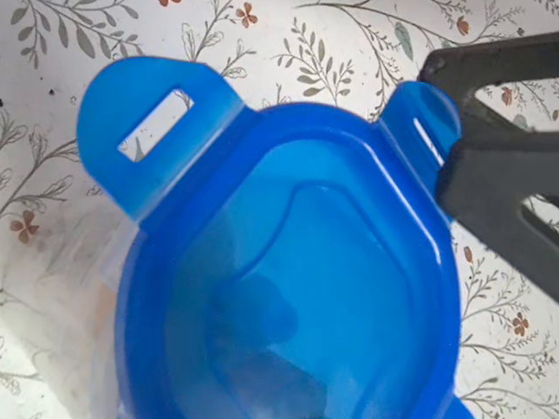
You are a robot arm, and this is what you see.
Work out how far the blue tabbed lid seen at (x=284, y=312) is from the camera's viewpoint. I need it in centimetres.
12.3 centimetres
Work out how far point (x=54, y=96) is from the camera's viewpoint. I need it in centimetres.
22.9 centimetres
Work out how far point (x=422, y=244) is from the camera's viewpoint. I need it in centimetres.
13.8 centimetres
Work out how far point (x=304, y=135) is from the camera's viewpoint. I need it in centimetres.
12.2 centimetres
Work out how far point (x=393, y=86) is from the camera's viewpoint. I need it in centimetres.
33.7 centimetres
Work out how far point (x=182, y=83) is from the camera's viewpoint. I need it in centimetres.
10.7 centimetres
